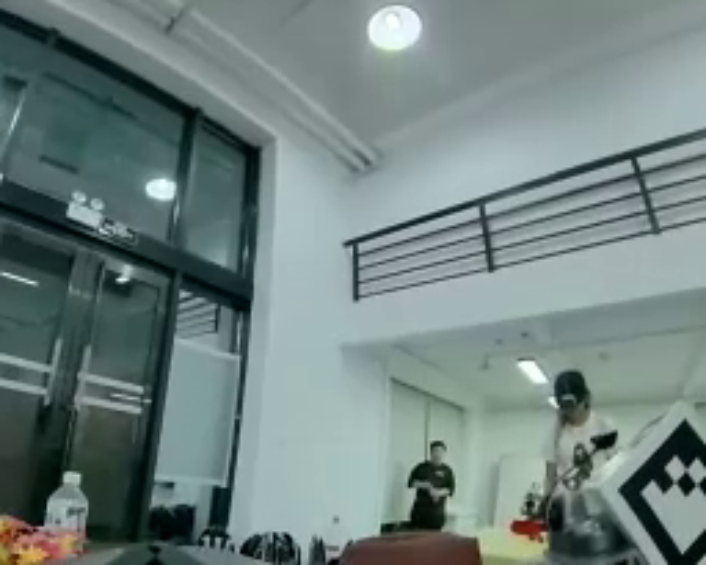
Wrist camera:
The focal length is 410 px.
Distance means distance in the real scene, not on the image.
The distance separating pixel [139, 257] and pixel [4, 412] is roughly 5.3 ft.
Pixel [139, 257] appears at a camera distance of 9.9 ft.
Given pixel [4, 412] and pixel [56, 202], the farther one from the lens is pixel [56, 202].
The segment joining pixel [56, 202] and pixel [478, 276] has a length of 12.2 ft.
